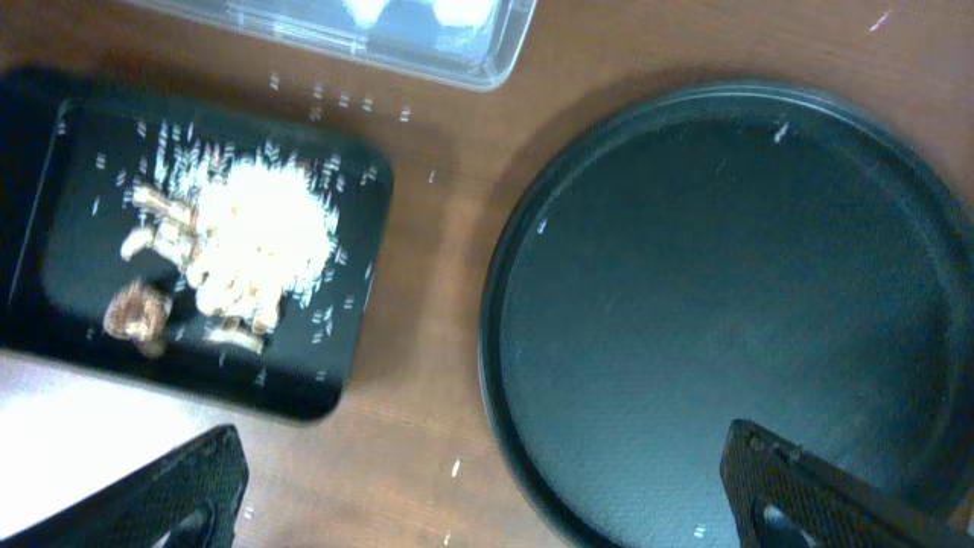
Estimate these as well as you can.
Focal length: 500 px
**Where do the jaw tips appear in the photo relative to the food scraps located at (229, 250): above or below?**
In the photo, the jaw tips are below the food scraps located at (229, 250).

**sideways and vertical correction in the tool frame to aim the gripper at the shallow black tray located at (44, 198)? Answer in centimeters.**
It's 32.3 cm left and 3.4 cm down.

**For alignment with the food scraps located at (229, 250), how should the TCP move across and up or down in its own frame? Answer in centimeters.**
It's 18.6 cm left and 6.7 cm down in the gripper's frame.

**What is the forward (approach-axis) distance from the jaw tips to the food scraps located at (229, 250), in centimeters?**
25.4 cm or so.

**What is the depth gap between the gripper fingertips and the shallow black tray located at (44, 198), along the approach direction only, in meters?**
0.273 m ahead.

